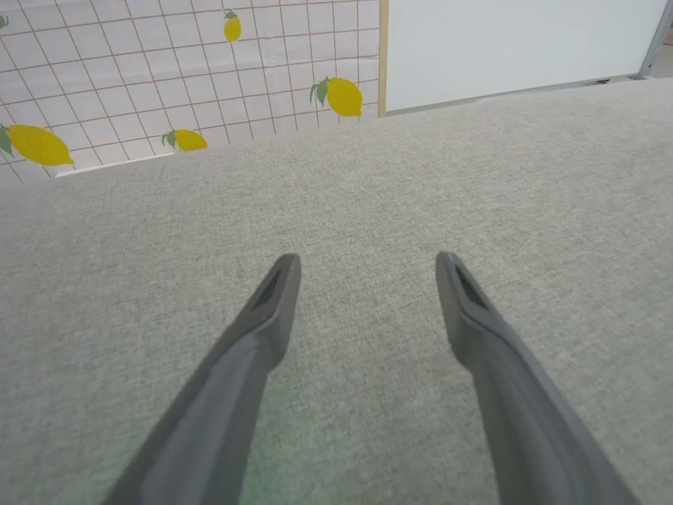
From the look of it, the point at column 395, row 161 is 8 inches from the camera.
The point at column 365, row 355 appears at a camera distance of 4 inches.
Comparing how far the point at column 14, row 254 and the point at column 621, row 49 are from the camera, the nearer is the point at column 14, row 254.
Ranking the point at column 446, row 178 and the point at column 157, row 247 by depth, the farther comes out as the point at column 446, row 178.
The distance from the camera to the point at column 229, row 245 is 6 inches.
The distance separating the point at column 446, row 178 and the point at column 229, row 245 is roughly 5 inches.
